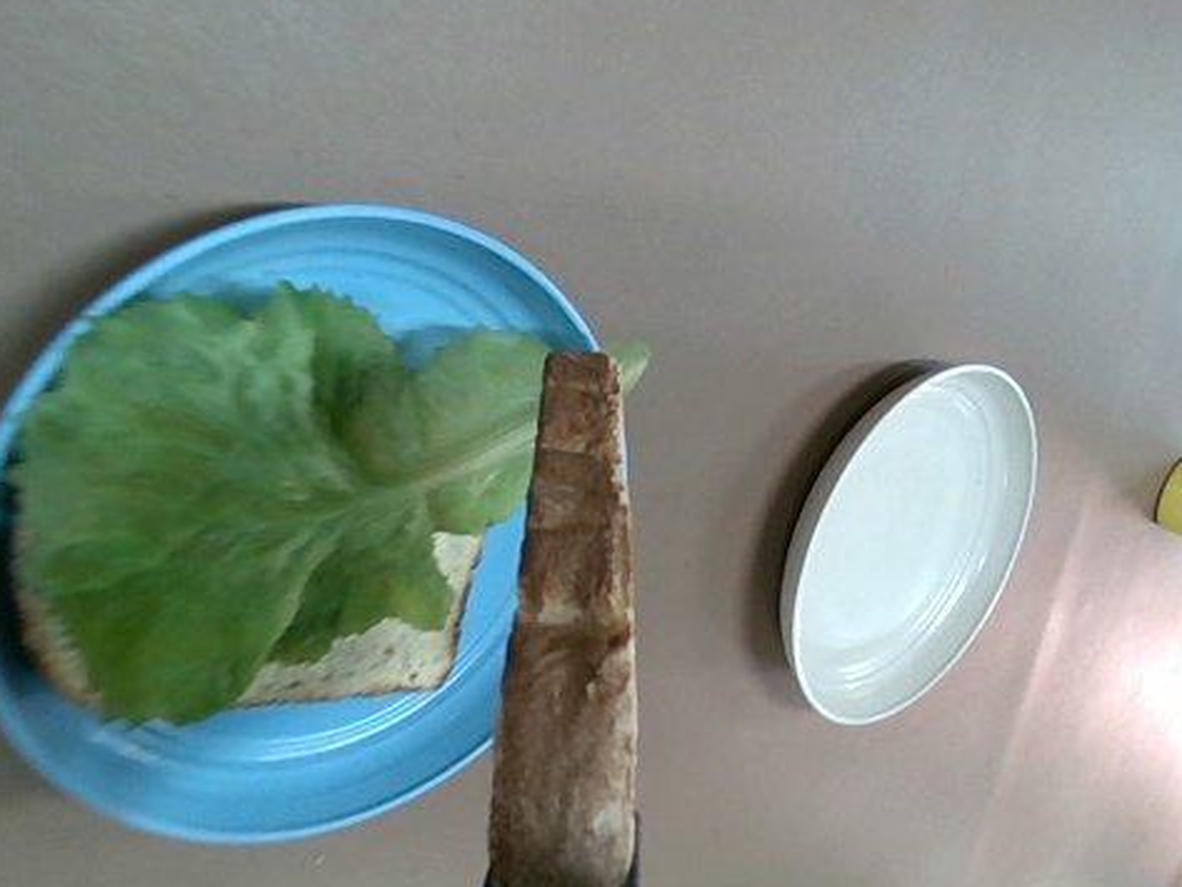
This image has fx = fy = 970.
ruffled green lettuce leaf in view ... true
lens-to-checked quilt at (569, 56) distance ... no checked quilt visible
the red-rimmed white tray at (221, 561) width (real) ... not in the image
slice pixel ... (568, 643)
